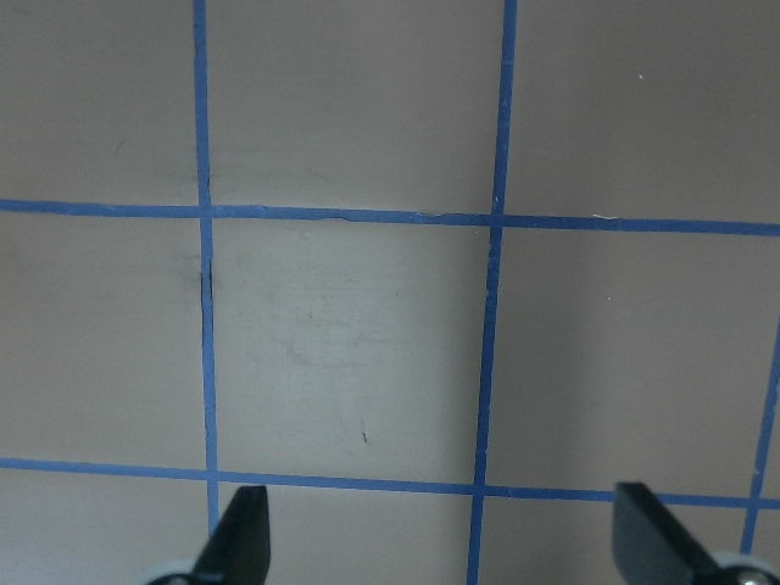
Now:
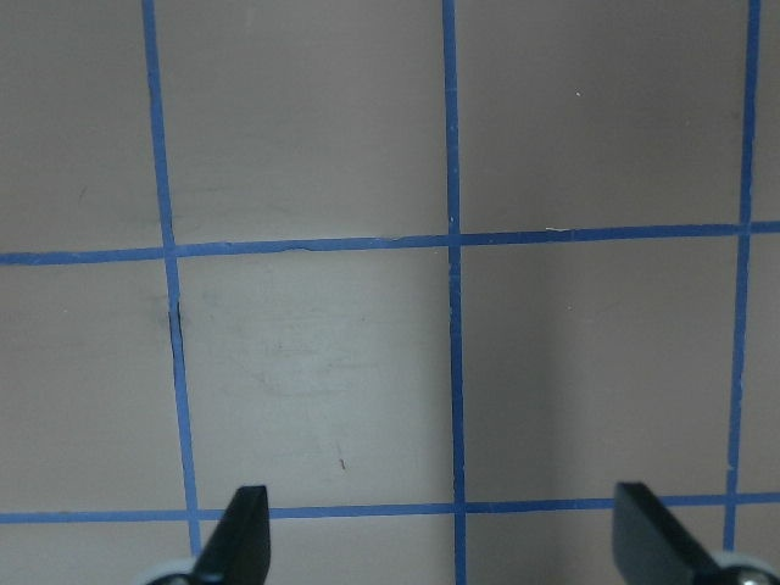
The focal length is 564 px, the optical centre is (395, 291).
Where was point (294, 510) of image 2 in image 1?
[314, 478]
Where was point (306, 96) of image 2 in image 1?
[356, 60]
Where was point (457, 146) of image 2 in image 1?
[508, 123]
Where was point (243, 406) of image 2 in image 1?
[269, 372]
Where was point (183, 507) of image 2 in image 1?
[203, 467]
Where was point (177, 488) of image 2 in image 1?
[198, 448]
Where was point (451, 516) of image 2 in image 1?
[469, 497]
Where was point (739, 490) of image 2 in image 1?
[762, 495]
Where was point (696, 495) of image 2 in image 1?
[718, 496]
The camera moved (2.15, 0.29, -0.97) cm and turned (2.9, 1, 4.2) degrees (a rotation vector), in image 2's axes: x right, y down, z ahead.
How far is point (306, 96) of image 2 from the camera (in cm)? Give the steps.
In image 1: (356, 60)
Lens distortion: small
Corrected for the turn = (356, 60) rotated by (-2.9, -1, -4.2) degrees = (331, 96)
Disparity in x = 331 - 306 = 25 px
Pixels from centre = 331 - 395 = -64 px
Depth = (focal length × move right - pixels from centre × move ahead) / disparity = (564 × 2.15 - (-64) × (-0.97)) / 25 = (1212.6 - 62.08) / 25 = 1150.52 / 25 = 46.0 cm
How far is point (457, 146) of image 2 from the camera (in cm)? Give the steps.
In image 1: (508, 123)
Lens distortion: small
Corrected for the turn = (508, 123) rotated by (-2.9, -1, -4.2) degrees = (485, 147)
Disparity in x = 485 - 457 = 28 px
Pixels from centre = 485 - 395 = 90 px
Depth = (focal length × move right - pixels from centre × move ahead) / disparity = (564 × 2.15 - 90 × (-0.97)) / 28 = (1212.6 - (-87.3)) / 28 = 1299.9 / 28 = 46.4 cm
